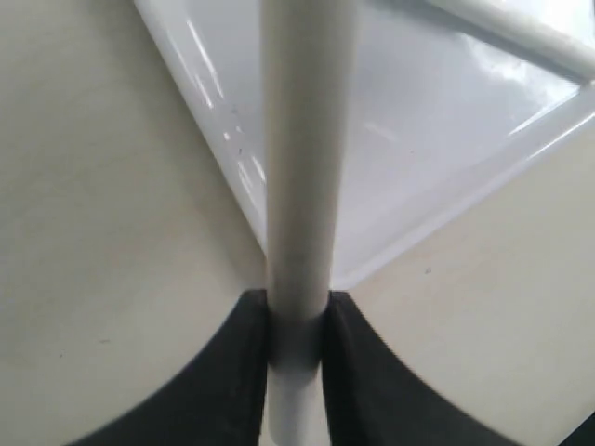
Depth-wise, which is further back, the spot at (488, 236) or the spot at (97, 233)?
spot at (488, 236)
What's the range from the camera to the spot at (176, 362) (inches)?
8.4
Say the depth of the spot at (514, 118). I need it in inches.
10.5
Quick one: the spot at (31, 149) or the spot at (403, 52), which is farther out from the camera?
spot at (403, 52)
